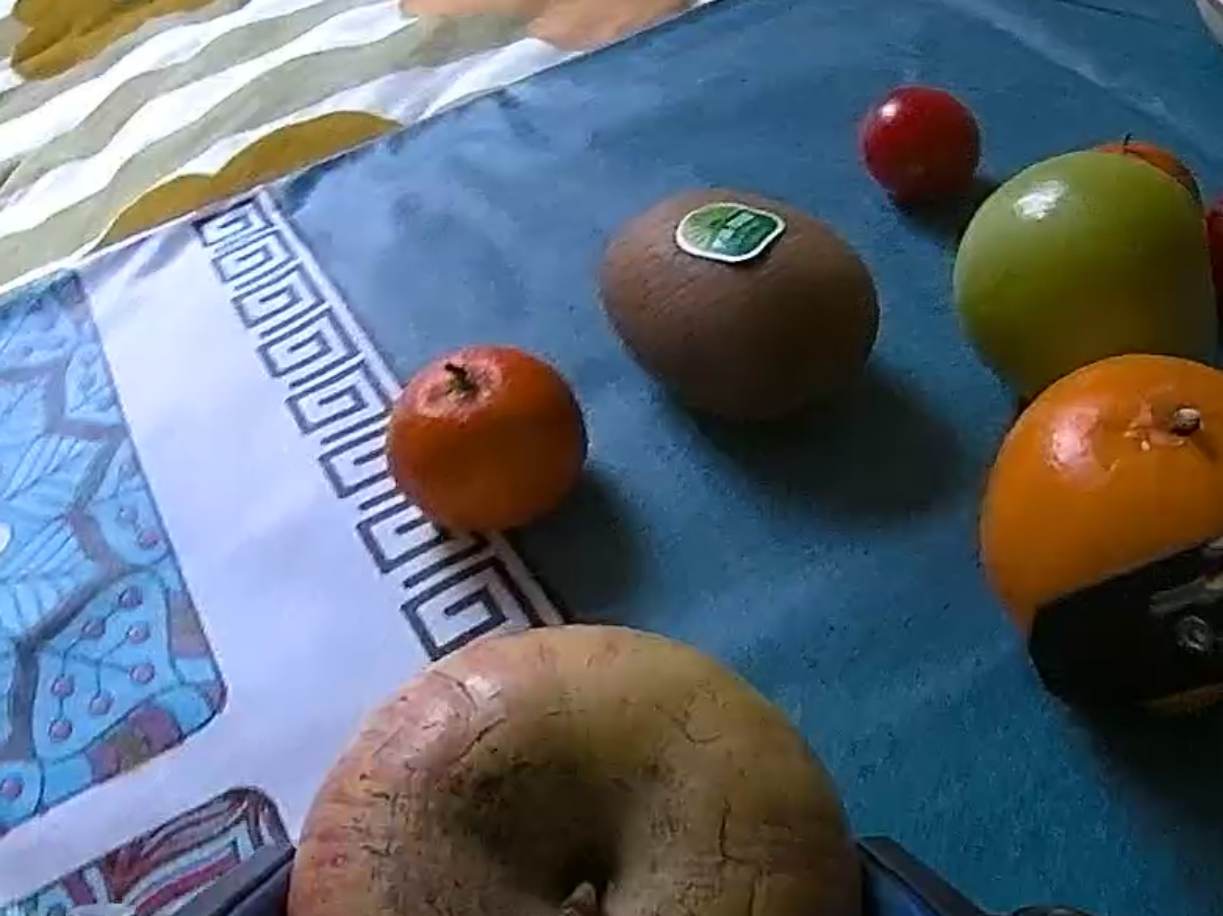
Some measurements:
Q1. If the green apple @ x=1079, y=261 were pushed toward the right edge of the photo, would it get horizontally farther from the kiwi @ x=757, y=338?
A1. yes

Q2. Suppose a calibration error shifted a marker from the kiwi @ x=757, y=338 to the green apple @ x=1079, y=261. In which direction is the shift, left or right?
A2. right

